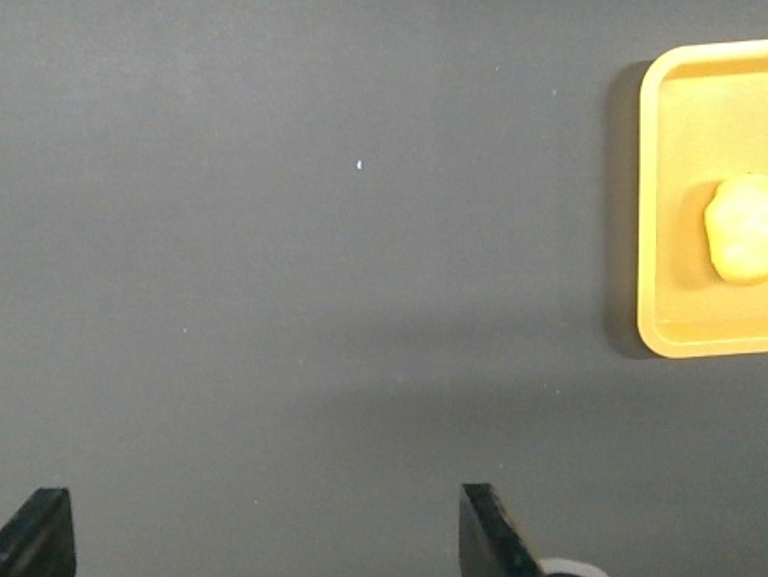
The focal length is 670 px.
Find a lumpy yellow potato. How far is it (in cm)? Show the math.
Location: (749, 217)
Edges: (743, 176), (761, 282)
Apparent size = √((761 − 743)² + (282 − 176)²) = 108 px
Physical size ≈ 8.9 cm
Depth = focal length × physical size ÷ apparent size = 670 × 8.9 ÷ 108 = 55.2 cm
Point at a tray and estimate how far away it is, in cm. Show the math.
Location: (765, 107)
Edges: (746, 42), (746, 352)
Apparent size = 352 − 42 = 310 px
Physical size ≈ 26.6 cm
Depth = focal length × physical size ÷ apparent size = 670 × 26.6 ÷ 310 = 57.5 cm
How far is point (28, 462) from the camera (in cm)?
65.3
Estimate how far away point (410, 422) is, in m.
0.637
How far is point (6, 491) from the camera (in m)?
0.660
